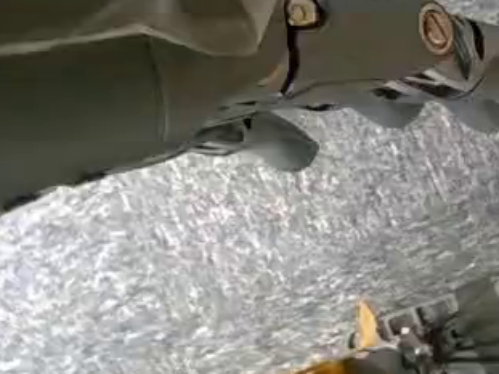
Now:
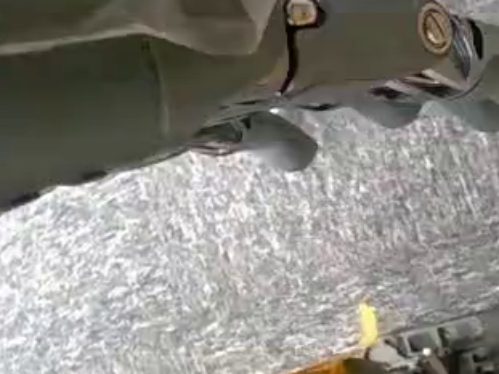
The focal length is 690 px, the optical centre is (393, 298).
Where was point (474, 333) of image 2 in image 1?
[450, 310]
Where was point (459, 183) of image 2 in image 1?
[426, 167]
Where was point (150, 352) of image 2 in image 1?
[143, 361]
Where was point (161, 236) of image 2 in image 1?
[146, 246]
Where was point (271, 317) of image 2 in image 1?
[257, 315]
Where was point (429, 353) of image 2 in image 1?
[407, 332]
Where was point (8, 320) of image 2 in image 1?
[5, 343]
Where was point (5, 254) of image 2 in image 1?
out of view
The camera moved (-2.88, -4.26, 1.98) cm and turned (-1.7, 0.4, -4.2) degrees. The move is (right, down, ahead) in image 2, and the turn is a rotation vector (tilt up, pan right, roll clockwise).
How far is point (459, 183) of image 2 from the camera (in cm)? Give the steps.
Same point in image 1: (426, 167)
Lens distortion: small
Corrected for the turn = (426, 167) rotated by (1.7, -0.4, 4.2) degrees = (432, 148)
Disparity in y = 148 − 183 = -35 px
Pixels from centre = 148 − 298 = -150 px
Depth = (focal length × move down − pixels from centre × move ahead) / disparity = (690 × (-4.26) − (-150) × 1.98) / (-35) = (-2939.4 − (-297)) / (-35) = -2642.4 / (-35) = 75.5 cm
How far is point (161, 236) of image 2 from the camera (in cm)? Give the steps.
Same point in image 1: (146, 246)
Lens distortion: small
Corrected for the turn = (146, 246) rotated by (1.7, -0.4, 4.2) degrees = (145, 207)
Disparity in y = 207 − 236 = -29 px
Pixels from centre = 207 − 298 = -91 px
Depth = (focal length × move down − pixels from centre × move ahead) / disparity = (690 × (-4.26) − (-91) × 1.98) / (-29) = (-2939.4 − (-180.18)) / (-29) = -2759.22 / (-29) = 95.1 cm
